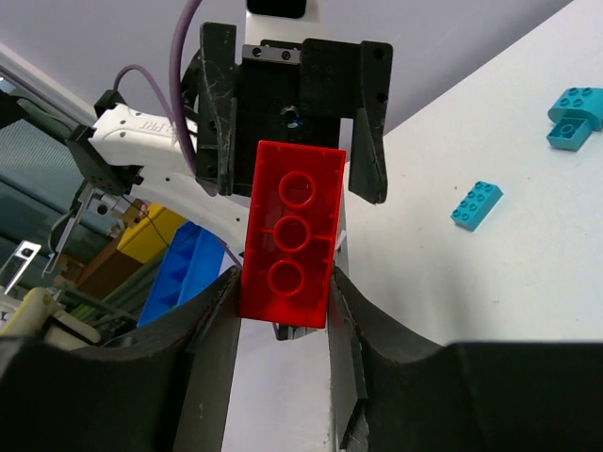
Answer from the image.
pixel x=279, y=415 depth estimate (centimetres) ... 54.9
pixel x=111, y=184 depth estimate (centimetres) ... 51.2
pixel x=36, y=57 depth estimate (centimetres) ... 73.1
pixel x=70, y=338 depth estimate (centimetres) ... 214.3
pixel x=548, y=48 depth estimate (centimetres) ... 57.2
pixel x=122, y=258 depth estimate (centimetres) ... 419.3
